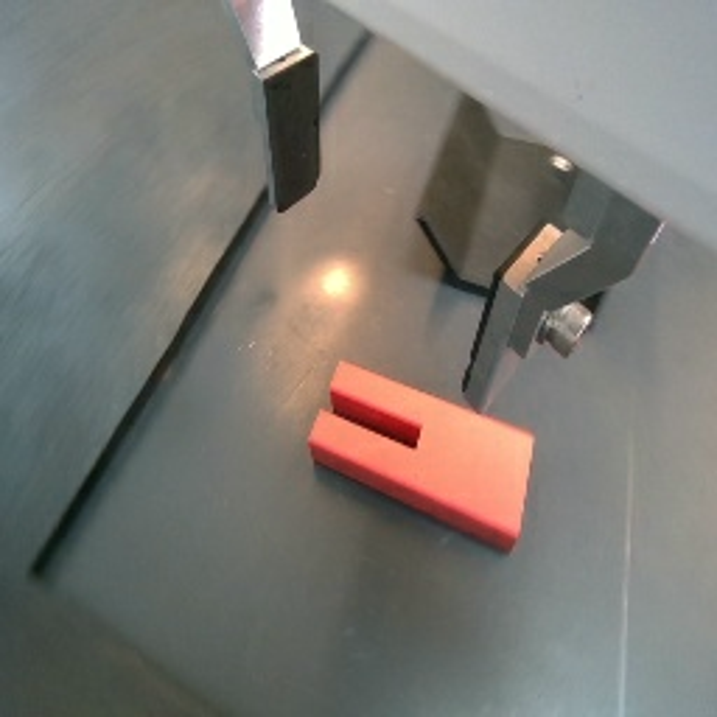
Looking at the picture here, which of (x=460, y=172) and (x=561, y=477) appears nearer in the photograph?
(x=561, y=477)

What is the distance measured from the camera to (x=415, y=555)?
20.0cm

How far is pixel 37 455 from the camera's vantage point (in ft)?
0.690

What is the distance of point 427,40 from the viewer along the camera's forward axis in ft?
0.248

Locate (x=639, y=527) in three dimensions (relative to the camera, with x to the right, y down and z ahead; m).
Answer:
(0.132, 0.057, 0.197)

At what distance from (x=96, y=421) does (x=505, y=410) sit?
0.215 meters

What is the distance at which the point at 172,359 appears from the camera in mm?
264

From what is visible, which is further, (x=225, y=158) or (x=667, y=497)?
(x=225, y=158)

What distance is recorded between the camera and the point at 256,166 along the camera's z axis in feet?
1.034

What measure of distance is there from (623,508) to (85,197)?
0.993ft

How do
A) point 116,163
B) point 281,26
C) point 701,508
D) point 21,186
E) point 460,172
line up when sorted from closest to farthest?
1. point 281,26
2. point 701,508
3. point 21,186
4. point 116,163
5. point 460,172

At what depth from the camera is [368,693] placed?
0.176 meters

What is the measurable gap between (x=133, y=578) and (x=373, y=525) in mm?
115

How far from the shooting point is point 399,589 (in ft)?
0.636

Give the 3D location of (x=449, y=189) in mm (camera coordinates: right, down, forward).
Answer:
(62, -80, 271)

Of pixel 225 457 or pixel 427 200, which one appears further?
pixel 427 200

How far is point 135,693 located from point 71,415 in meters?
0.110

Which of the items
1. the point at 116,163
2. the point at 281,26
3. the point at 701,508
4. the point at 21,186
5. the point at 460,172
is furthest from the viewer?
the point at 460,172

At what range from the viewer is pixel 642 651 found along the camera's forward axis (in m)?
0.175

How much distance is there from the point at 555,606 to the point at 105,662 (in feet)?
0.613

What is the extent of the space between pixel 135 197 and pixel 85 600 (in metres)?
0.167

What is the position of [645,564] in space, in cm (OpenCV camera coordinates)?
(12.9, 6.7, 19.0)

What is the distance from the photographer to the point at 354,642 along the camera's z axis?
0.186m
